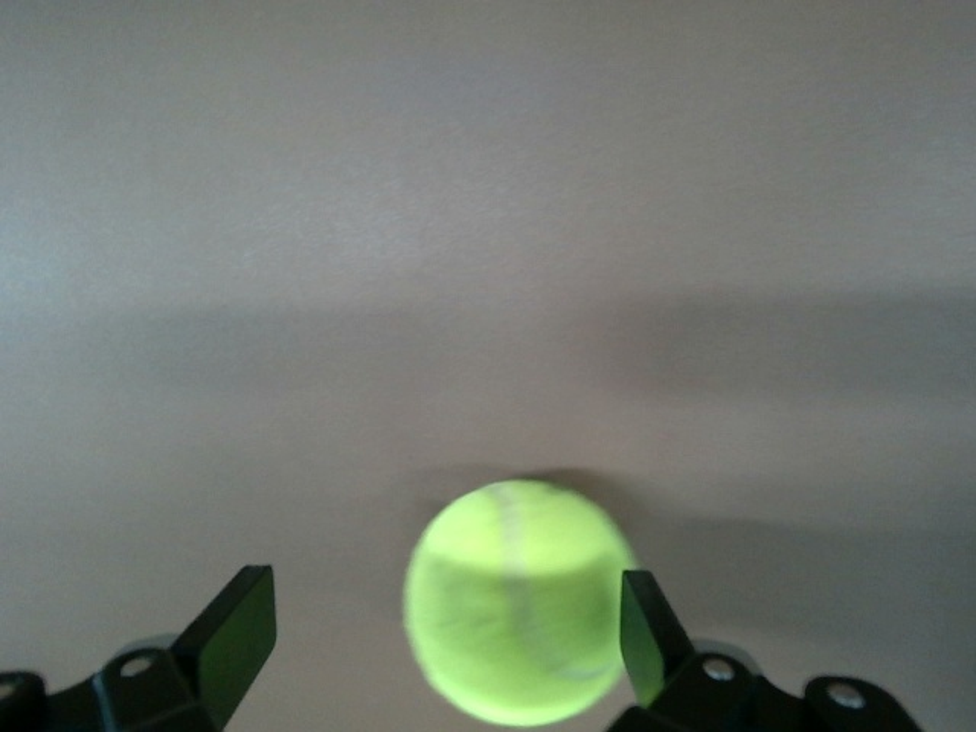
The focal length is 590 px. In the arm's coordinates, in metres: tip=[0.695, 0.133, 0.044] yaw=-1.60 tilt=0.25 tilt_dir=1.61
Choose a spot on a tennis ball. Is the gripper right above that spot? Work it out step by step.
Tennis ball: pixel (513, 575)
Where the gripper would land: (461, 569)
Offset right in the image ≈ 0.015 m
Offset up in the image ≈ -0.001 m
Image right, in the arm's axes = (cos(yaw), sin(yaw)) = (cos(-1.60), sin(-1.60)) = (-0.029, -1.000)
Image up, in the arm's axes = (-sin(yaw), cos(yaw)) = (1.000, -0.029)
Move = offset right × image right + offset up × image up = 0.015 × (-0.029, -1.000) + (-0.001) × (1.000, -0.029) = (-0.001, -0.015) m
Target = tip + move = (0.695, 0.133) + (-0.001, -0.015) = (0.694, 0.118) m
Length of the move = √((-0.001)² + (-0.015)²) = 0.015 m
Lined up (within 0.02 m)? 0.015 < 0.02, so yes
